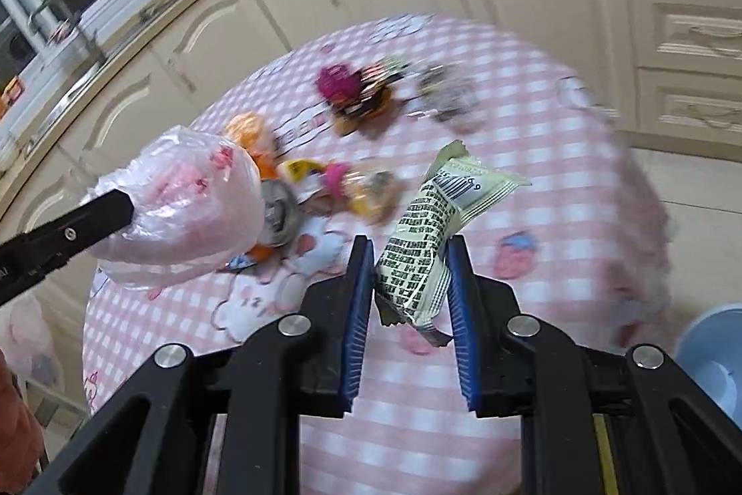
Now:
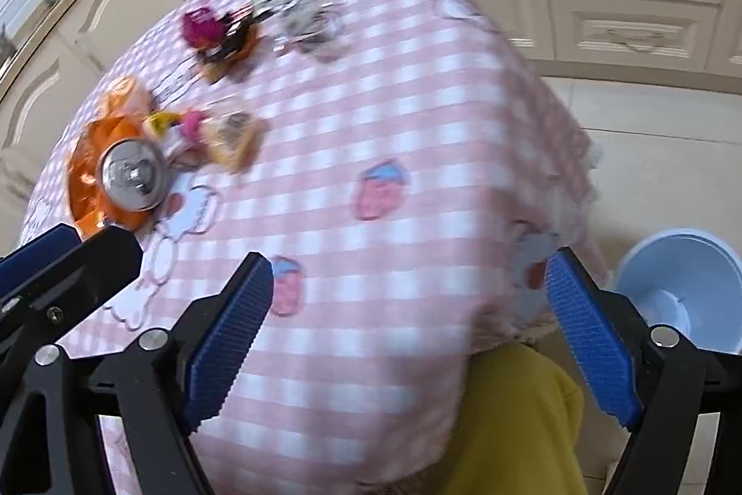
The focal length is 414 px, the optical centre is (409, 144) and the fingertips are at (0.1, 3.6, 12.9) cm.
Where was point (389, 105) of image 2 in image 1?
[522, 182]
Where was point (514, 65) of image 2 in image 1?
[624, 153]
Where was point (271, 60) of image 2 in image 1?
[405, 123]
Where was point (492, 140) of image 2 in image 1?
[609, 221]
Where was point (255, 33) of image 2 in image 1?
[389, 95]
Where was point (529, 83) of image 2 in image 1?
[634, 169]
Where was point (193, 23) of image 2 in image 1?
[333, 78]
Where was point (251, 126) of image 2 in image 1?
[393, 185]
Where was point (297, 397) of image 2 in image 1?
[425, 423]
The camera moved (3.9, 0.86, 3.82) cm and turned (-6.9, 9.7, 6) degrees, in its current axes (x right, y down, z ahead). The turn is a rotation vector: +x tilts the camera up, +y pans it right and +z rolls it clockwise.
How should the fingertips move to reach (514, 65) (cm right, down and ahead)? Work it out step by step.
Match in image 1: (624, 153)
Lens distortion: too large to triangulate
Estimated depth ~ 24.9 cm
Right of the camera ~ 6.5 cm
Down from the camera ~ -5.0 cm
From the fingertips = (right, down, depth) - fingertips = (6.5, -5.0, 24.9) - (0.1, 3.6, 12.9) = (6.4, -8.6, 12.0) cm
If I closed now, would that point be between the fingertips? no
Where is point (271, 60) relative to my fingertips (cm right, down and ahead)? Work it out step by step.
Match in image 1: (405, 123)
Lens distortion: too large to triangulate
Estimated depth ~ 29.6 cm
Right of the camera ~ -10.5 cm
Down from the camera ~ -6.4 cm
From the fingertips = (right, down, depth) - fingertips = (-10.5, -6.4, 29.6) - (0.1, 3.6, 12.9) = (-10.6, -10.0, 16.7) cm
If I closed now, would that point be between the fingertips? no
